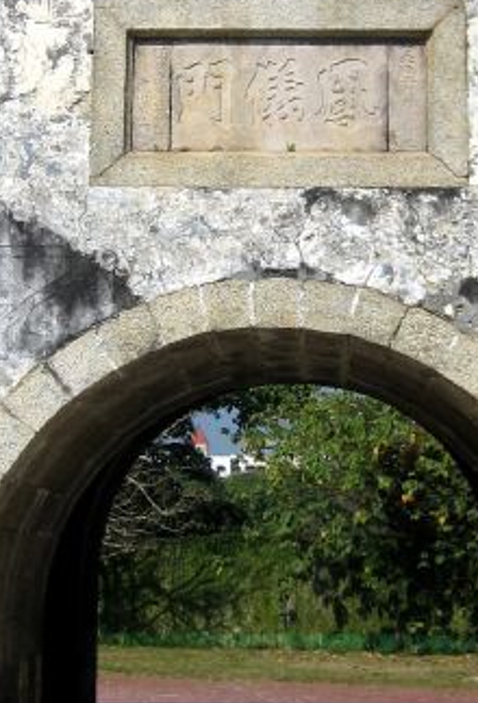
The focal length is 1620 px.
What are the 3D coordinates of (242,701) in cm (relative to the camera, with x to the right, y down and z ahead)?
(3, 287, 1363)

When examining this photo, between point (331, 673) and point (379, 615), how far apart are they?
2246 mm

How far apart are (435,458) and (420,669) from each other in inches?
90.4

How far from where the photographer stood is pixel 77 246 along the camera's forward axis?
20.5 feet

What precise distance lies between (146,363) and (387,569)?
11.4m

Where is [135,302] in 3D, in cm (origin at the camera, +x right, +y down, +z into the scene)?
(-40, -19, 625)

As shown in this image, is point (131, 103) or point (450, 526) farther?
point (450, 526)

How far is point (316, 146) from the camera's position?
6.30 meters

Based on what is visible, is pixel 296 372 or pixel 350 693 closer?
pixel 296 372

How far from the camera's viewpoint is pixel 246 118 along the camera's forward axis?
20.8ft

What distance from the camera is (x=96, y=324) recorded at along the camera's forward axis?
623 cm

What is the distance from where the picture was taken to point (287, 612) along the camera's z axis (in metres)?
17.7

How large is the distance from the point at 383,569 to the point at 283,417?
330 centimetres

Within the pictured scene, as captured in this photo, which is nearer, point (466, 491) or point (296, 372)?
point (296, 372)

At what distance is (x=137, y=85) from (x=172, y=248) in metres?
0.67

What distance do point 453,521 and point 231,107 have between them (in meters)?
11.2

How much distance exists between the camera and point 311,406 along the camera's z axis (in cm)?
1826

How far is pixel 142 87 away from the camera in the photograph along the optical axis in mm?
6356

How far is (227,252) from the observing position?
626 cm

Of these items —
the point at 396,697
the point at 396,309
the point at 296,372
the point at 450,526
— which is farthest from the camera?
the point at 450,526

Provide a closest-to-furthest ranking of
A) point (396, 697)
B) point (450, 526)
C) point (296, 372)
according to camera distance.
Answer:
point (296, 372) → point (396, 697) → point (450, 526)

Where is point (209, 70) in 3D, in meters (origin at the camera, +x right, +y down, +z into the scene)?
(-0.12, -1.11, 6.36)

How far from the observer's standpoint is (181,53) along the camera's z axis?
6.37 metres
